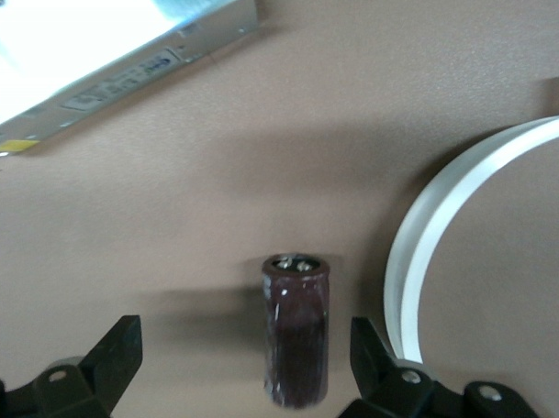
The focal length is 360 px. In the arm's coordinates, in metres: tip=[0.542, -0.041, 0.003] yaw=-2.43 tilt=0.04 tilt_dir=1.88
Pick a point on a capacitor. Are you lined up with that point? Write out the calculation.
Capacitor: pixel (296, 331)
Where the gripper would land: (247, 325)
Gap right in the image ≈ 0.022 m
Gap up in the image ≈ 0.009 m
Image right, in the arm's axes = (cos(yaw), sin(yaw)) = (cos(-2.43), sin(-2.43)) = (-0.757, -0.653)
Image up, in the arm's axes = (-sin(yaw), cos(yaw)) = (0.653, -0.757)
Move = gap right * image right + gap up * image up = 0.022 * (-0.757, -0.653) + 0.009 * (0.653, -0.757) = (-0.011, -0.021) m
Target = tip + move = (0.542, -0.041) + (-0.011, -0.021) = (0.531, -0.062) m
Length of the move = sqrt((-0.011)^2 + (-0.021)^2) = 0.024 m
Lined up (within 0.02 m)? 0.024 >= 0.02, so no
